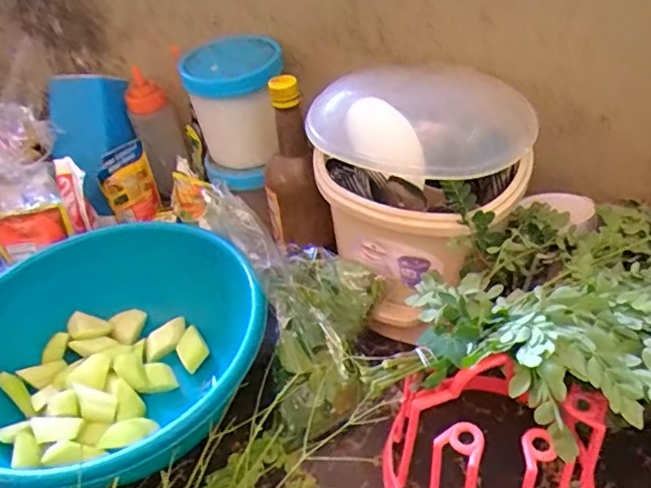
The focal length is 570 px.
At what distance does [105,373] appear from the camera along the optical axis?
0.619 metres

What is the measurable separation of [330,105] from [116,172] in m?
0.393

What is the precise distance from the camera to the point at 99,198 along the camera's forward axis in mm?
812

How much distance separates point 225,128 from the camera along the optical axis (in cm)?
72.8

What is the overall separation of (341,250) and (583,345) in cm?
28.9

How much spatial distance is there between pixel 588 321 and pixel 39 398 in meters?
0.543

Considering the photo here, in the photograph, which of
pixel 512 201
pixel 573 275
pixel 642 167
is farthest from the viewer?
pixel 642 167

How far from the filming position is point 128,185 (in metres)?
0.799

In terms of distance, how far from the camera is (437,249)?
21.30 inches

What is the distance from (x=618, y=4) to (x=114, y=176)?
24.61 inches

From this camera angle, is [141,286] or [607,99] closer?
[607,99]

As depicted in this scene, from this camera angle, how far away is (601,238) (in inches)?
19.50

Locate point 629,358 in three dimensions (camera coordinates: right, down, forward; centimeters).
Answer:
(21.0, 7.9, 39.4)

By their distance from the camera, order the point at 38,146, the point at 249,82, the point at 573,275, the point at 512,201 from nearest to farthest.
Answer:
the point at 573,275
the point at 512,201
the point at 249,82
the point at 38,146

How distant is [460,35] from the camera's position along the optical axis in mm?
598

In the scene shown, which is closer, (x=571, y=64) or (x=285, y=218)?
(x=571, y=64)

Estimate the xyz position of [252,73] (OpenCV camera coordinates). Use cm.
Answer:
(-8.7, -20.5, 68.5)

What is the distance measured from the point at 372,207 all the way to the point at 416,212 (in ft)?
0.148

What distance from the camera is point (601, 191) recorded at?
0.621m

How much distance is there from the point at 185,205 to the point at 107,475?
40.0cm

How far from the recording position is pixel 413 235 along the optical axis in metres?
0.549

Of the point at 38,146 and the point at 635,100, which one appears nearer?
the point at 635,100

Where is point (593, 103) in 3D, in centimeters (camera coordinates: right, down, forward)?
(27.1, -14.2, 57.6)
